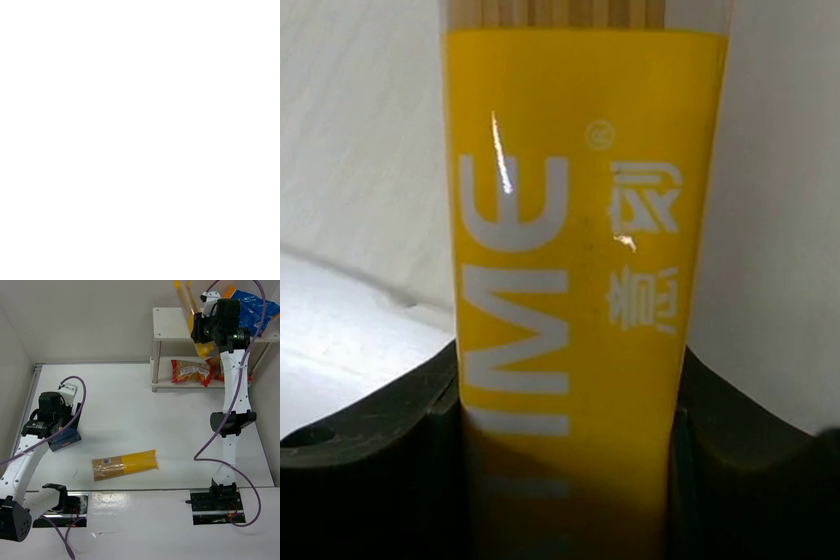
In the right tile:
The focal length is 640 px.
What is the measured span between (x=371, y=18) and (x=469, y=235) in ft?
0.389

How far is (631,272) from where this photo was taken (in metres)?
0.082

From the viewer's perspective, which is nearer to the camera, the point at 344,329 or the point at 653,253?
the point at 653,253

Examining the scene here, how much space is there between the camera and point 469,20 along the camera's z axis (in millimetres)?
80

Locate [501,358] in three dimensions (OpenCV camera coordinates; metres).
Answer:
(-0.008, 0.010, 0.087)

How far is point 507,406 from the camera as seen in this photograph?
0.285 ft

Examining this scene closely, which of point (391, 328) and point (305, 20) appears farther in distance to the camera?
point (391, 328)

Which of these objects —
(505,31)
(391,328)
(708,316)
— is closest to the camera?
(505,31)

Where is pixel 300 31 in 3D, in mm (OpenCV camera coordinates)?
(-71, -68, 175)

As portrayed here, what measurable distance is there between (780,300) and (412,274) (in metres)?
0.093

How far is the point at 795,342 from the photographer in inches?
6.19

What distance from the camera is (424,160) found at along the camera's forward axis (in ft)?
0.547

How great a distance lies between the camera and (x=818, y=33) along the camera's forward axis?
170 millimetres

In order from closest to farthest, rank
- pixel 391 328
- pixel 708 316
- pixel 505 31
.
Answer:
pixel 505 31
pixel 708 316
pixel 391 328

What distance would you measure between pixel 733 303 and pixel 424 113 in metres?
0.095

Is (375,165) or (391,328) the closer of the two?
(375,165)

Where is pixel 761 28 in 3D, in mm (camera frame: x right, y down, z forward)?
(56, -70, 171)

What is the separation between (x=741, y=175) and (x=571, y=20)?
9.9 centimetres

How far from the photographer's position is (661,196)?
0.081m

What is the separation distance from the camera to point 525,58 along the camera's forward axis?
77 mm

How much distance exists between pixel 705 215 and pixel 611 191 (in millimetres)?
90

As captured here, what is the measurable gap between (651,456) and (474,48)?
0.061 m

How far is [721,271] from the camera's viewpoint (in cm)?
16.1
